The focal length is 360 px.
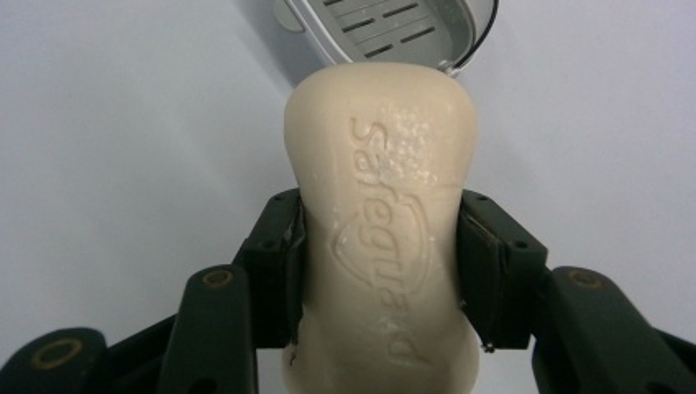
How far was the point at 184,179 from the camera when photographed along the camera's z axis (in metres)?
0.19

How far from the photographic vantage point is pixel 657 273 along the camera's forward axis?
219 millimetres

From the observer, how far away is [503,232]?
77mm

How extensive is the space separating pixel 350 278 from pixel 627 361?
0.165 feet

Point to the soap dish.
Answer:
[394,28]

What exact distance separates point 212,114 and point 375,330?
0.538 feet

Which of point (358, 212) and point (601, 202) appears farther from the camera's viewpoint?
point (601, 202)

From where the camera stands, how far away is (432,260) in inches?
3.27

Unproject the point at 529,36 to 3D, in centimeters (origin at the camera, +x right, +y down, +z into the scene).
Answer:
(11.8, -10.4, 23.0)

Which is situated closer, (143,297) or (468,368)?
(468,368)

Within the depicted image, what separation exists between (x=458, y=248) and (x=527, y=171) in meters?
0.16

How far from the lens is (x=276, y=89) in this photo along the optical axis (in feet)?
0.68

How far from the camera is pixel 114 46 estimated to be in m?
0.20

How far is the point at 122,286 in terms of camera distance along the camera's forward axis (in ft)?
0.60

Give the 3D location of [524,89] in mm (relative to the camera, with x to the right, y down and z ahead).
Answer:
(112, -68, 225)

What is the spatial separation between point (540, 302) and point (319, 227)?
0.05m

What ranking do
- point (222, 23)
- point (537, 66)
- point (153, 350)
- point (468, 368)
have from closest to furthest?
point (153, 350)
point (468, 368)
point (222, 23)
point (537, 66)

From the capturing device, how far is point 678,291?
0.22m
